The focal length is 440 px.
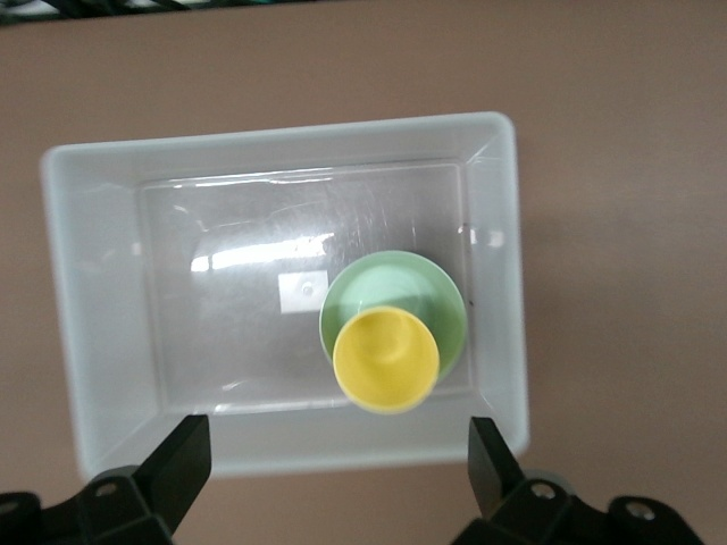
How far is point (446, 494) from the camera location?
1.372 feet

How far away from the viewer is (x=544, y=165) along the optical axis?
1.297ft

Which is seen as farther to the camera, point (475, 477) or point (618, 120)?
point (618, 120)

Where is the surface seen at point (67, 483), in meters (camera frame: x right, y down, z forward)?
(-0.285, 0.196, 0.415)

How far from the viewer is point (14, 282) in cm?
40.1

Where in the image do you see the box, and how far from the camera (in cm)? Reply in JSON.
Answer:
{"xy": [98, 283], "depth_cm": 34.2}

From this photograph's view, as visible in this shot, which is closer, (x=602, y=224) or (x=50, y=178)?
(x=50, y=178)

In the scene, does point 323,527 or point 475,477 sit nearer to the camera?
point 475,477

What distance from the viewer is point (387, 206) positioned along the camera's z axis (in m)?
0.398

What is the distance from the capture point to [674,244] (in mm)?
401

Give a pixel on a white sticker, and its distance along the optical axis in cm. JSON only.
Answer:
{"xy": [302, 293], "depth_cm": 40.3}

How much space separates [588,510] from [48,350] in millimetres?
461

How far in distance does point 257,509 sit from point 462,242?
0.319 meters

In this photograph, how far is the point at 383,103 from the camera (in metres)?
0.391

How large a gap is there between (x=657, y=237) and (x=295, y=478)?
404 mm

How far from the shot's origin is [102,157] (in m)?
0.317

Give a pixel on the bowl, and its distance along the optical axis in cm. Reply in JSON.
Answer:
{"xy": [409, 283], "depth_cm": 37.6}

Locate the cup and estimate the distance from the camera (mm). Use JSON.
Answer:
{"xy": [385, 360], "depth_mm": 355}

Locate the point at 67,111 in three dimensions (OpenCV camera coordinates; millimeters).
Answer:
(-268, -148, 390)

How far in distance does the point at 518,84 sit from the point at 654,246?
194 millimetres

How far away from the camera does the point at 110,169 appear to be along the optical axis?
340 mm
